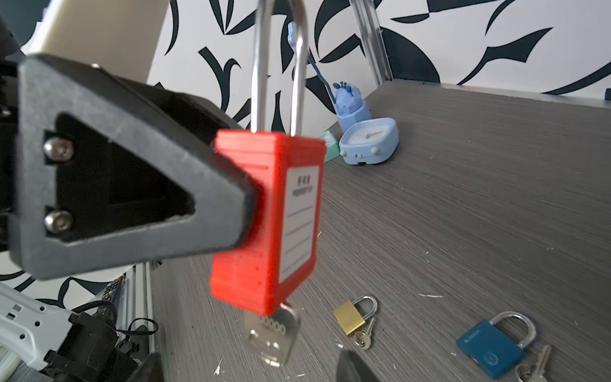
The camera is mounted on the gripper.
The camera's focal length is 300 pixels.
point [387, 43] distance from viewpoint ... 0.77m
nearest to cam (point [226, 257]|point [591, 146]) ... point [226, 257]
closest to lens, point [354, 37] or point [75, 265] ... point [75, 265]
point [604, 99] depth value ... 0.51m
point-to-point distance point [415, 159]–point [75, 265] ... 0.53m
point [415, 159] depth value ... 0.54m
